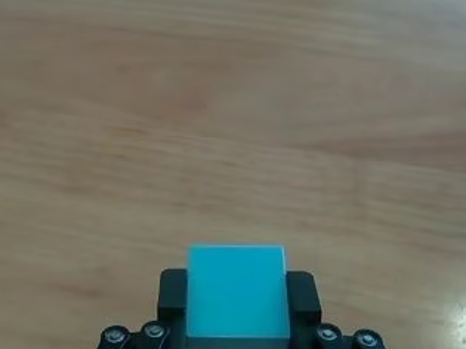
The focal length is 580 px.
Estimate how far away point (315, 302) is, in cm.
16.3
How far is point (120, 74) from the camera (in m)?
0.30
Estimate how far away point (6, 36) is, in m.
0.33
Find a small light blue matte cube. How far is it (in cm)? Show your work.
Position in the image: (238, 308)
Edges: (188, 310), (287, 313)
Size in pixels = sqrt((287 - 188)**2 + (313 - 310)**2) = 99 px
Physical size ~ 2.8 cm
Distance = focal length * physical size / size in pixels = 580 * 2.8 / 99 = 16.4 cm
